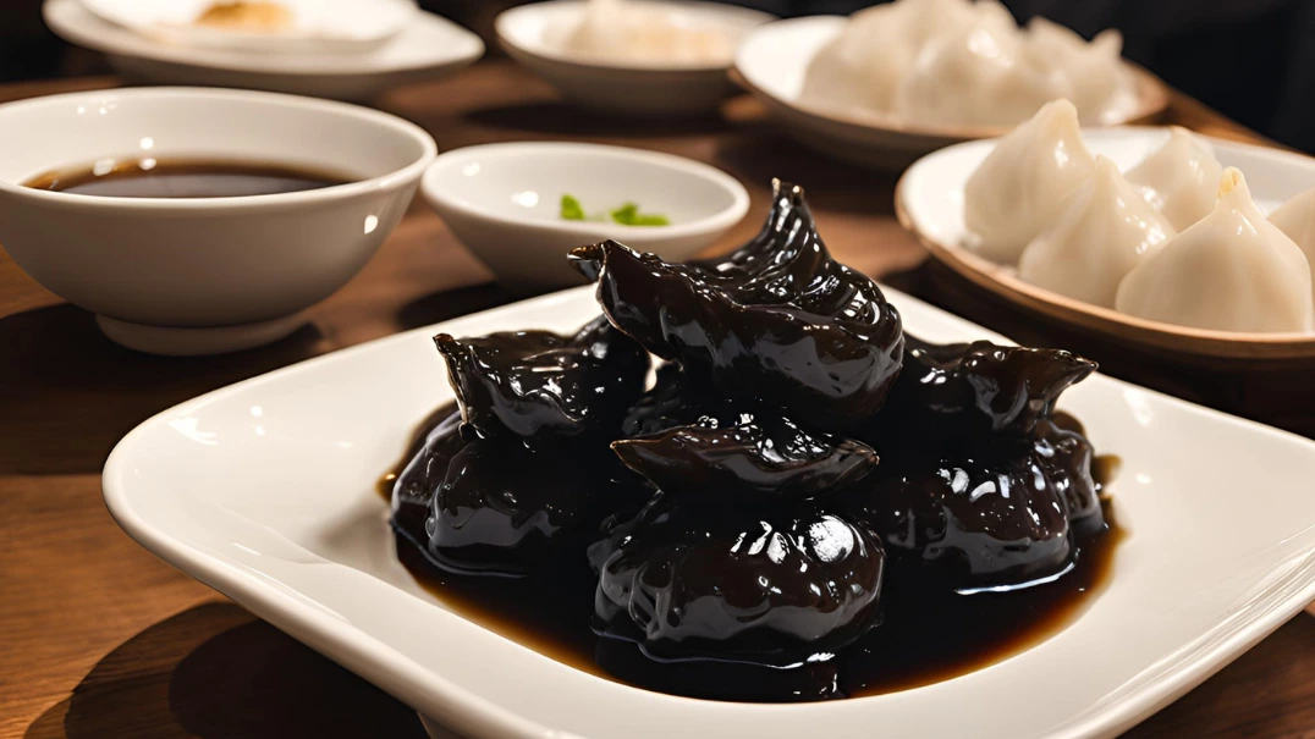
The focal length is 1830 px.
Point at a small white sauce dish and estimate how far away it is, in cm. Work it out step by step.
Location: (588, 174)
Edges: (433, 205), (746, 203)
Size in pixels = √((746 - 433)² + (205 - 203)²) = 313 px
Real size ≈ 9.8 cm
Distance from the camera = focal length · real size / size in pixels = 1830 · 9.8 / 313 = 57.3 cm
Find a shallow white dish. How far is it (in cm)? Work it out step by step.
Location: (862, 134)
Edges: (739, 80), (1154, 115)
Size in pixels = √((1154 - 739)² + (115 - 80)²) = 416 px
Real size ≈ 15.6 cm
Distance from the camera = focal length · real size / size in pixels = 1830 · 15.6 / 416 = 68.6 cm
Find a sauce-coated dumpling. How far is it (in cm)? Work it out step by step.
Location: (763, 319)
Edges: (571, 255), (900, 358)
Size in pixels = √((900 - 571)² + (358 - 255)²) = 345 px
Real size ≈ 6.8 cm
Distance from the camera = focal length · real size / size in pixels = 1830 · 6.8 / 345 = 36.1 cm
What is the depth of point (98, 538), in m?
0.40
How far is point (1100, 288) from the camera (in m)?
0.50
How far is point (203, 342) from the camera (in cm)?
47.7
